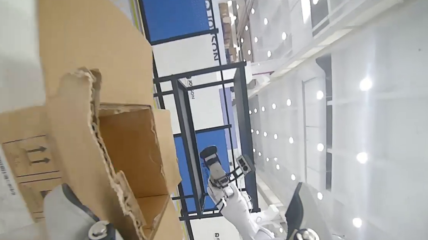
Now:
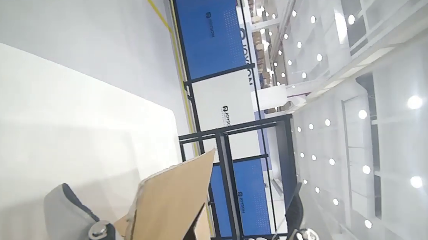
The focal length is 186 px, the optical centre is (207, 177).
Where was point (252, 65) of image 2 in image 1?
[215, 30]
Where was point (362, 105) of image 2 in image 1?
[320, 86]
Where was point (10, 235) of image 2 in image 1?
out of view
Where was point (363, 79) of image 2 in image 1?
[322, 60]
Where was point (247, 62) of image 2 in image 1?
[212, 29]
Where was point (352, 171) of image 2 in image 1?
[308, 149]
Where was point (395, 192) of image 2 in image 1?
[343, 166]
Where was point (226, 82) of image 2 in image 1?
[191, 49]
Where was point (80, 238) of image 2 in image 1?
on the gripper
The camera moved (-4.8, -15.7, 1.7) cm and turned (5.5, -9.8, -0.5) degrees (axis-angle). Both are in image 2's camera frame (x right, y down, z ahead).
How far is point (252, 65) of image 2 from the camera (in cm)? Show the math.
Match in image 1: (215, 30)
Lens distortion: too large to triangulate
Estimated depth ≈ 268.4 cm
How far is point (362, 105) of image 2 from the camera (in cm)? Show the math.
Match in image 1: (320, 86)
Lens distortion: too large to triangulate
Estimated depth ≈ 444.4 cm
